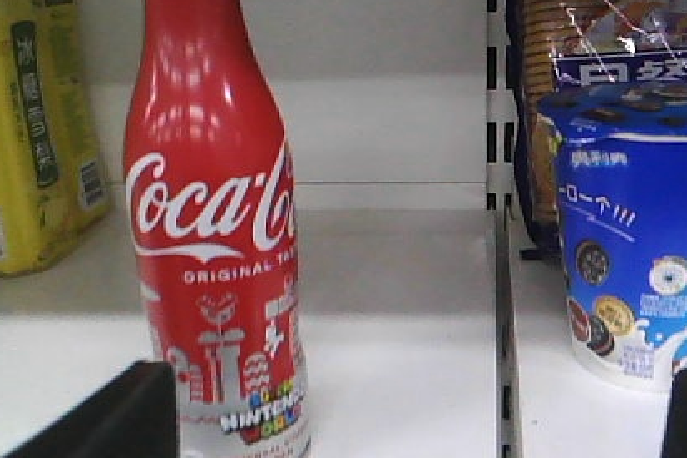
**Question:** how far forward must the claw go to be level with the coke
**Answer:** 13.0 cm

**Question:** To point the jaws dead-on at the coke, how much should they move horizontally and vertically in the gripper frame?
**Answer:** Left by 6.4 cm, then up by 0.1 cm

